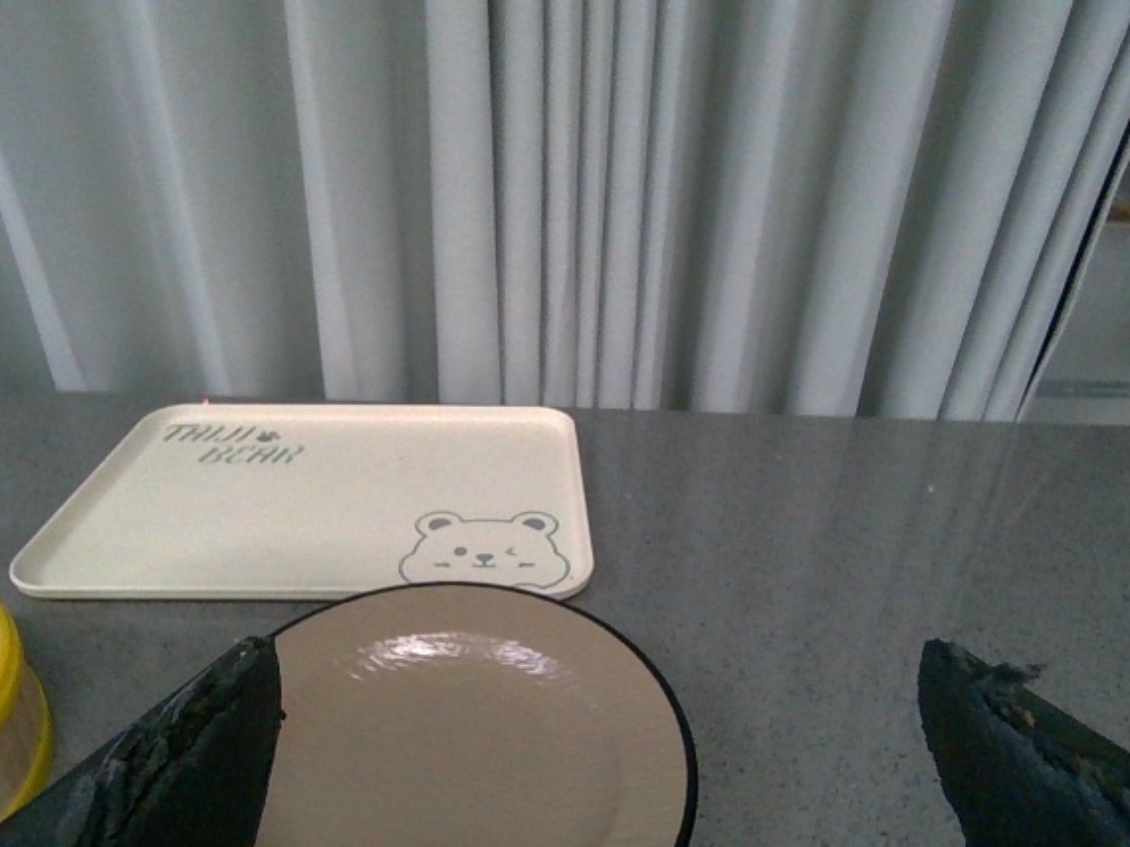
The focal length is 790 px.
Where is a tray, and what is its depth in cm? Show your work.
Location: (225, 500)
Endpoints: (68, 501), (583, 501)
Span in pixels = 583 - 68 = 515 px
Actual span ≈ 37.8 cm
Distance from the camera = focal length · actual span / span in pixels = 790 · 37.8 / 515 = 58.0 cm
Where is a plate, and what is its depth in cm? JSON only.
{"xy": [484, 774], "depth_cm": 36.2}
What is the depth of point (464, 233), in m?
0.653
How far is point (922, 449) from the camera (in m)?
0.686
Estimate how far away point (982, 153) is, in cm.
60.2
